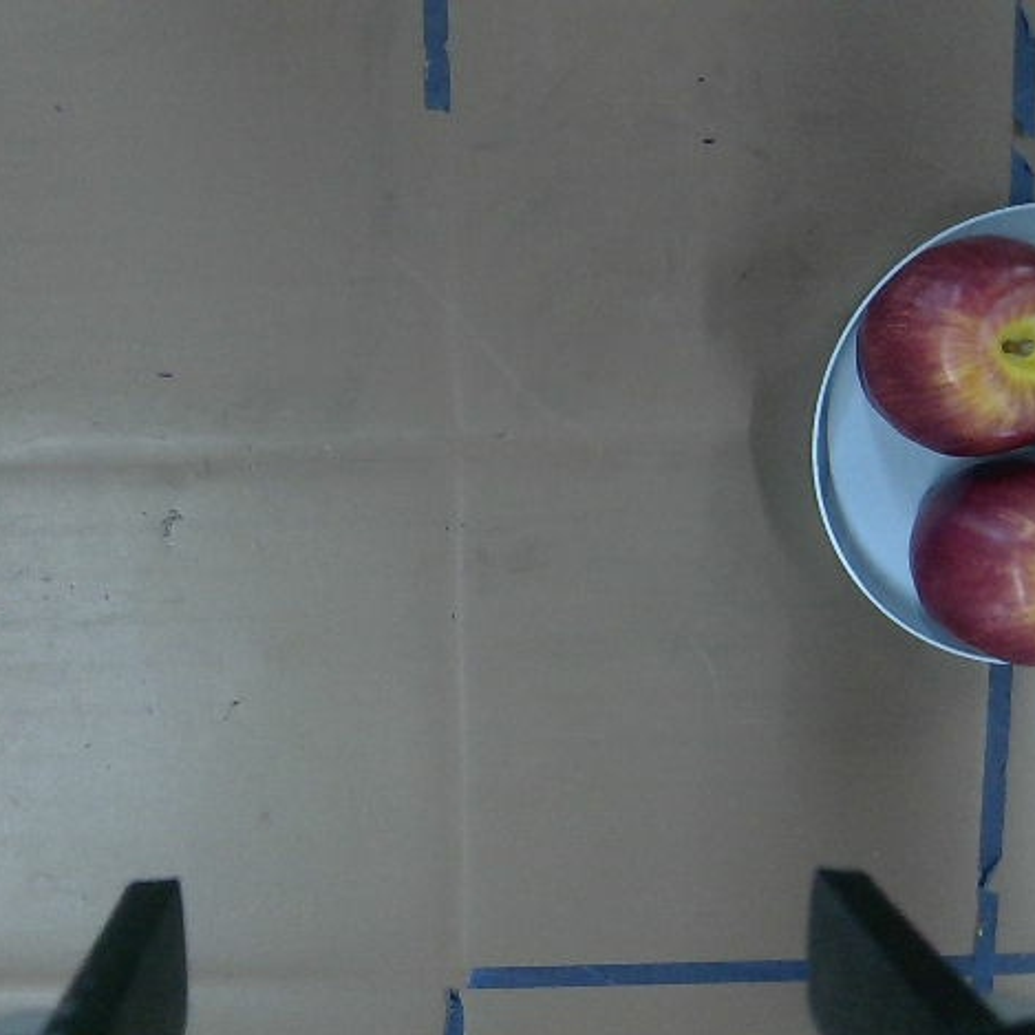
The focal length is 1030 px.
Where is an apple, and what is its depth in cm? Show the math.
Pixel: (980, 340)
Edge pixels: (982, 237), (982, 453)
Size in the image = 453 - 237 = 216 px
Physical size ≈ 7.6 cm
Depth = focal length · physical size / size in the image = 1030 · 7.6 / 216 = 36.2 cm
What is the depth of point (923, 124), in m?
0.407
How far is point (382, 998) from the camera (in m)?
0.451
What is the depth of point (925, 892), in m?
0.444
